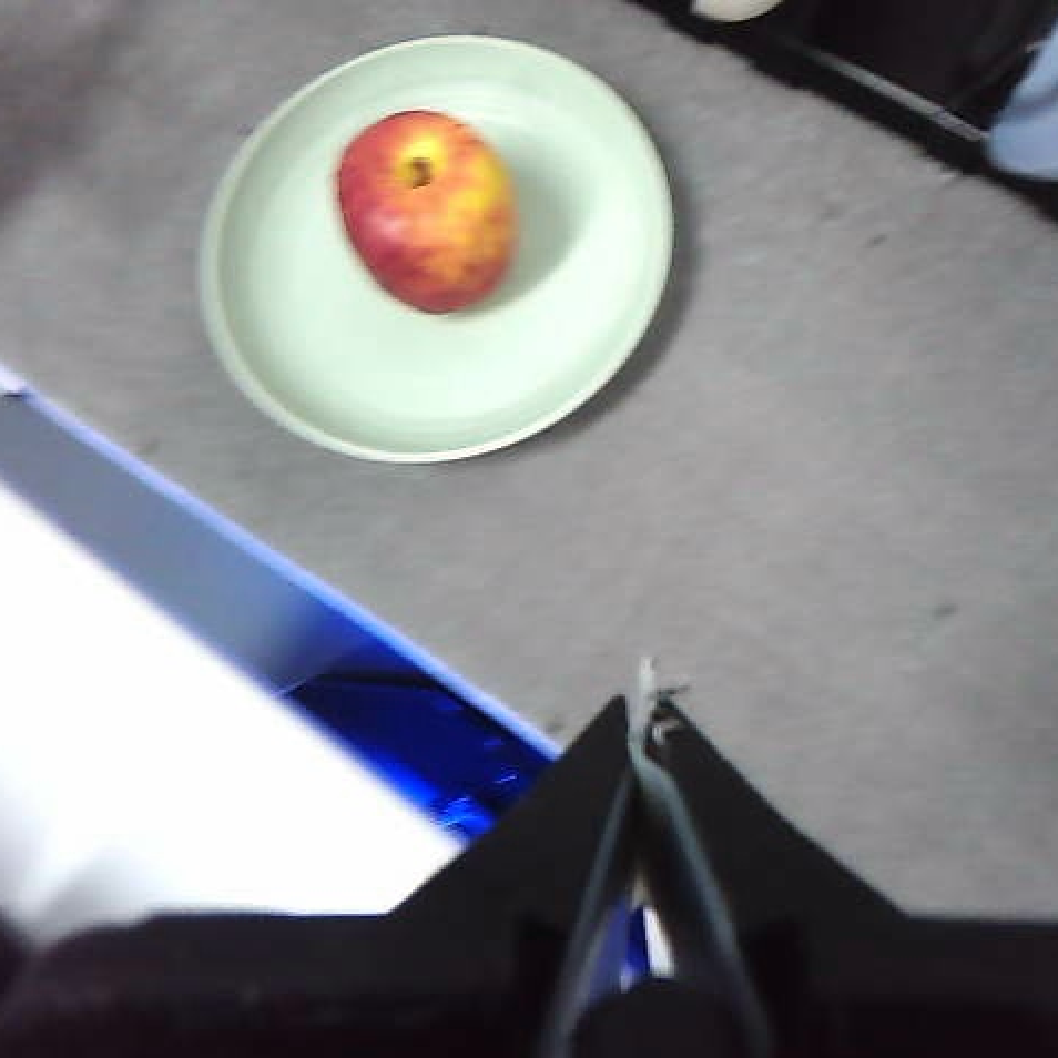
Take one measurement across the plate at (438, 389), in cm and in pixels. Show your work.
Physical span ≈ 20.1 cm
Edges: (202, 248), (668, 248)
Apparent span = 668 - 202 = 466 px
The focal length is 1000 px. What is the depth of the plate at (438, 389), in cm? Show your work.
Depth = focal length · physical span / apparent span = 1000 · 20.1 / 466 = 43.1 cm
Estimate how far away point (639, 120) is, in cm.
46.5
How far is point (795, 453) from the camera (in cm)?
42.0
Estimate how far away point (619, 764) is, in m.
0.108
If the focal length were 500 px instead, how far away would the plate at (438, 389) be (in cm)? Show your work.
Depth = focal length · physical span / apparent span = 500 · 20.1 / 466 = 21.6 cm
